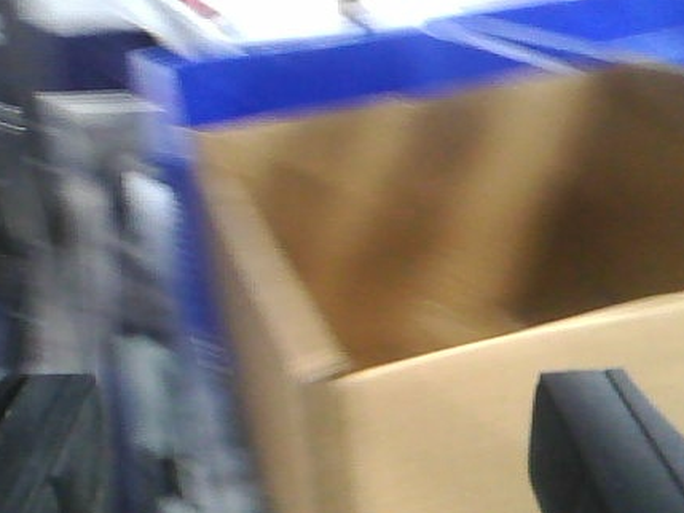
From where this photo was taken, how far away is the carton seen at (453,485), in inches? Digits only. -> 10.7
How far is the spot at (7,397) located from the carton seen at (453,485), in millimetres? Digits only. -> 199
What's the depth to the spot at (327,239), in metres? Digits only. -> 0.573
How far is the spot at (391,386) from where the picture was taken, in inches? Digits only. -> 9.6
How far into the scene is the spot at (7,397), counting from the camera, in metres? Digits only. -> 0.098
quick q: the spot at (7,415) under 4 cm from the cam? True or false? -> False
